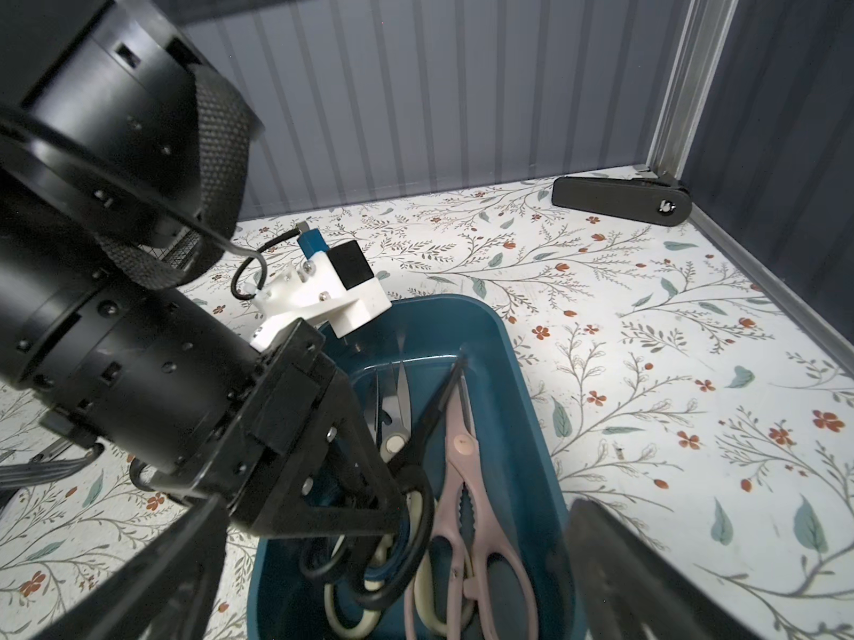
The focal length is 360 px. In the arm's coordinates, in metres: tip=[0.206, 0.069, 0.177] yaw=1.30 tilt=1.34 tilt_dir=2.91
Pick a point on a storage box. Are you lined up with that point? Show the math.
Storage box: pixel (518, 389)
Spot straight below the gripper: below the picture
Offset right in the picture ≈ 0.060 m
Offset up in the picture ≈ 0.114 m
Picture right, in the arm's axes = (cos(yaw), sin(yaw)) = (cos(1.30), sin(1.30)) = (0.267, 0.964)
Picture up, in the arm's axes = (-sin(yaw), cos(yaw)) = (-0.964, 0.267)
Move = offset right × picture right + offset up × picture up = 0.060 × (0.267, 0.964) + 0.114 × (-0.964, 0.267) = (-0.094, 0.088) m
Goal = tip + move = (0.206, 0.069) + (-0.094, 0.088) = (0.112, 0.157) m
Length of the move = √((-0.094)² + 0.088²) = 0.129 m
Lined up (within 0.02 m)? 0.129 ≥ 0.02, so no
